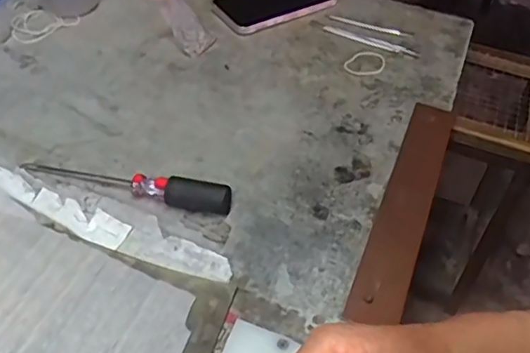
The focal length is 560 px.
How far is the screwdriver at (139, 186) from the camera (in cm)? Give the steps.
Edges: (20, 165), (231, 202)
Real span across the line of sight ≈ 17.7 cm
Span in pixels = √((231 - 20)² + (202 - 165)²) = 214 px
Depth = focal length × real span / span in pixels = 560 × 17.7 / 214 = 46.3 cm
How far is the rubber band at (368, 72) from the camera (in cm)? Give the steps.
Edges: (343, 63), (385, 63)
Real span across the line of sight ≈ 4.5 cm
Span in pixels = 385 - 343 = 42 px
Depth = focal length × real span / span in pixels = 560 × 4.5 / 42 = 60.0 cm
